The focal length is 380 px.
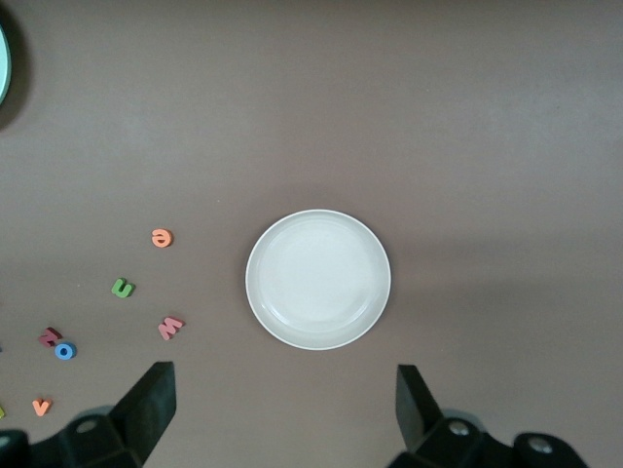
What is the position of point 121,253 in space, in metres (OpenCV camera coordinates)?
(-0.273, 0.026, 0.531)

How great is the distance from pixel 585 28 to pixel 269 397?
67.1 cm

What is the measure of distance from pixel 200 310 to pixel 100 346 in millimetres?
160

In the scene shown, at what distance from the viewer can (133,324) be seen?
0.547 metres

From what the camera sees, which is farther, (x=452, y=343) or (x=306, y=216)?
(x=452, y=343)

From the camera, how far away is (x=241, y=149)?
51.0cm

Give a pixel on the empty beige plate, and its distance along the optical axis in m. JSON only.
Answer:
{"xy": [318, 279], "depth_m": 0.533}

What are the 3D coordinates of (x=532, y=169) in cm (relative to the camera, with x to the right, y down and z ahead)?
(30.3, -9.2, 51.7)

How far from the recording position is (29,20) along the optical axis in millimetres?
484

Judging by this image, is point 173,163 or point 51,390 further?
point 51,390

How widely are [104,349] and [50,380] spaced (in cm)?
9.9

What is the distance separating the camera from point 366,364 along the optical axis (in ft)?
1.831

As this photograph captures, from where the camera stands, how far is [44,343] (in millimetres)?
544

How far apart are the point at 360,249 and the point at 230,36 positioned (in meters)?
0.330

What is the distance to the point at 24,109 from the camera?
50.0 cm

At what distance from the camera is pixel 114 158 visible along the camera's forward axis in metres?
0.511

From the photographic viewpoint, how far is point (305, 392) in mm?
565
